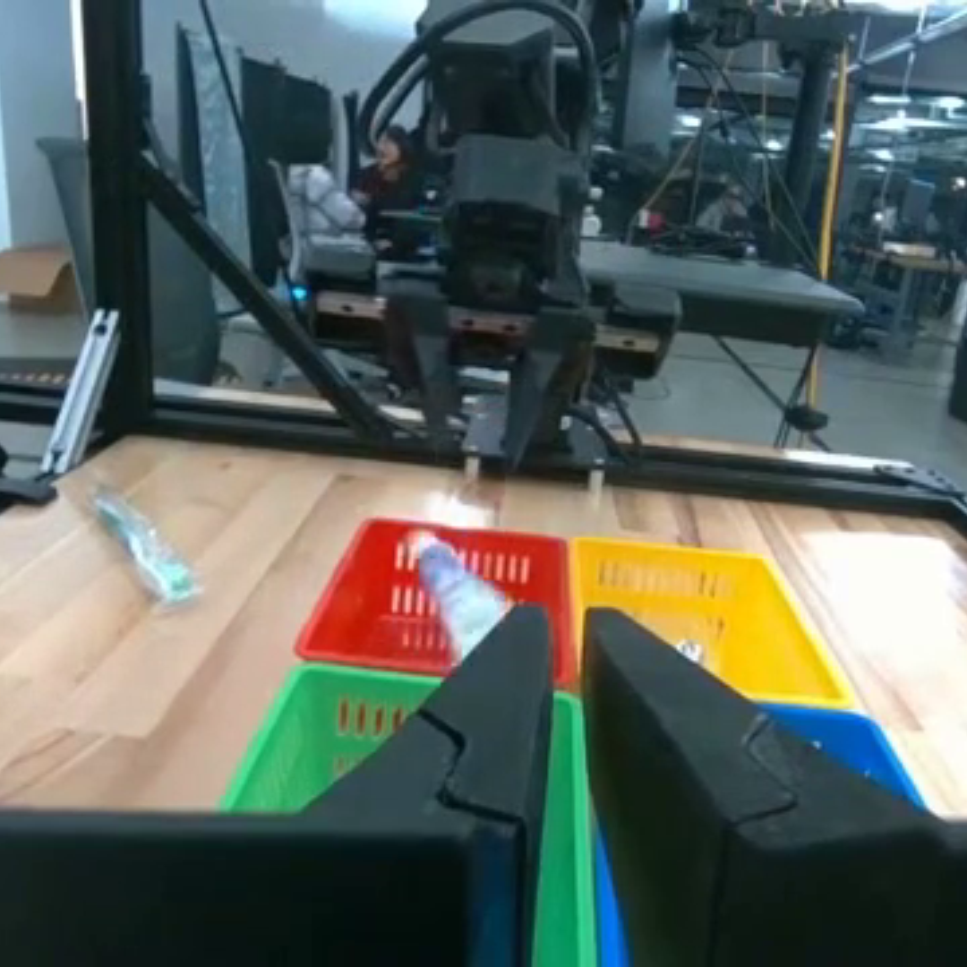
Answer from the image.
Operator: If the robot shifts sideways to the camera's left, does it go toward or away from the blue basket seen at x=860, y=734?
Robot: away from
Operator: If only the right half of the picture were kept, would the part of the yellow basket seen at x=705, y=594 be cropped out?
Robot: no
